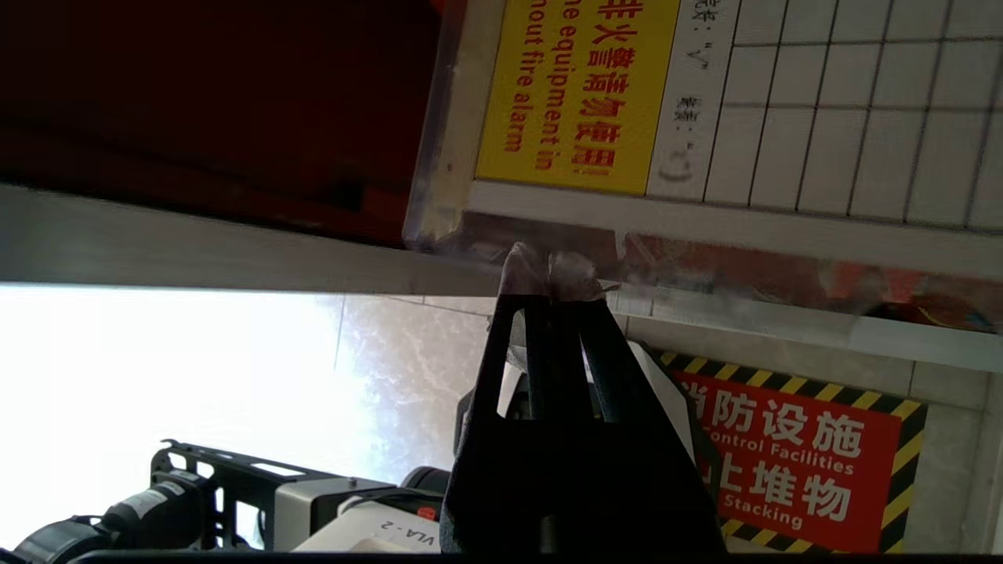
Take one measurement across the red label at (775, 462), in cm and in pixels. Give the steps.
Actual span ~ 31.3 cm
Endpoints: (762, 527), (789, 394)
Span in the image = sqrt((789 - 762)**2 + (527 - 394)**2) = 136 px
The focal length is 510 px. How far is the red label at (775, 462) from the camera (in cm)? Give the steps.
Distance from the camera = focal length * actual span / span in the image = 510 * 31.3 / 136 = 117.4 cm
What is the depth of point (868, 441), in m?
1.038
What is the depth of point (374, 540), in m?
0.492
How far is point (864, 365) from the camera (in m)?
1.034
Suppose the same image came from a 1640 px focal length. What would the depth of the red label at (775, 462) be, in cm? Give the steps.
Distance from the camera = focal length * actual span / span in the image = 1640 * 31.3 / 136 = 377.4 cm
